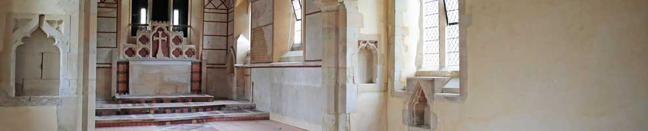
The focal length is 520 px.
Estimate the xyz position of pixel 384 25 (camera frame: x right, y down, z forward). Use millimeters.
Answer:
(761, -512, 6543)

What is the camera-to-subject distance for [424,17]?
6406mm

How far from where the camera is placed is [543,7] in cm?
411

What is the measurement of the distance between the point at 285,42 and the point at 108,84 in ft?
15.5

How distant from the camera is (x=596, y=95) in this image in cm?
374

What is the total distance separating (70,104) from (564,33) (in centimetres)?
442

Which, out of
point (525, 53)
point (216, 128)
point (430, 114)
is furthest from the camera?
point (216, 128)

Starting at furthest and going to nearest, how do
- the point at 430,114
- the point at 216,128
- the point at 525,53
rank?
the point at 216,128, the point at 430,114, the point at 525,53

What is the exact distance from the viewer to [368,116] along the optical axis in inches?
259

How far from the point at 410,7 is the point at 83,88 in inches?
149

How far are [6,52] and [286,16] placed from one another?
18.6 feet

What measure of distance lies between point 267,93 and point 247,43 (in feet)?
7.32

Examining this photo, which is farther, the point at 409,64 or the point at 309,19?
the point at 309,19

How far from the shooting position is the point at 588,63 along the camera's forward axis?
12.4ft

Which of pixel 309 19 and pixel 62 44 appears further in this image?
pixel 309 19

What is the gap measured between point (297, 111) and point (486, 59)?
455cm

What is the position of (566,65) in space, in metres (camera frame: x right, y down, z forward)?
(1.84, 0.00, 3.94)

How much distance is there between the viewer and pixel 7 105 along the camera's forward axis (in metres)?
4.66

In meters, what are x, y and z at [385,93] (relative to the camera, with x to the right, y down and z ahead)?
(0.78, 0.36, 6.59)

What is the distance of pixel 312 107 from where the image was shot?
8234 mm

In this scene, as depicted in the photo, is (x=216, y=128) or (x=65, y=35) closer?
(x=65, y=35)

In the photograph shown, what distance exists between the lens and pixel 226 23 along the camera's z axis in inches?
502

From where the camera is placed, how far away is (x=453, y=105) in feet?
16.9
